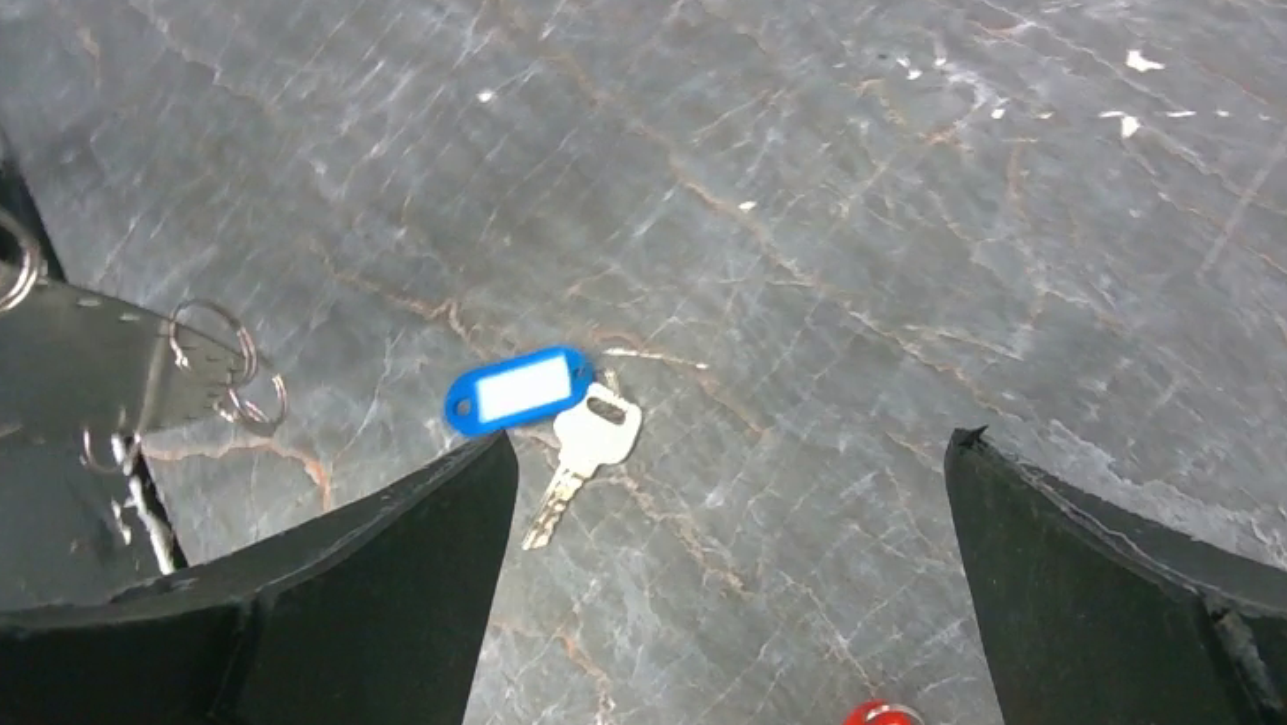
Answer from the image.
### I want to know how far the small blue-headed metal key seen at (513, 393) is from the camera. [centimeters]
24.1 centimeters.

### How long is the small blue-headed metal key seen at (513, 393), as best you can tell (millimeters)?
50 millimeters.

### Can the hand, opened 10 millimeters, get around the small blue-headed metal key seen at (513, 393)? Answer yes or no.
No.

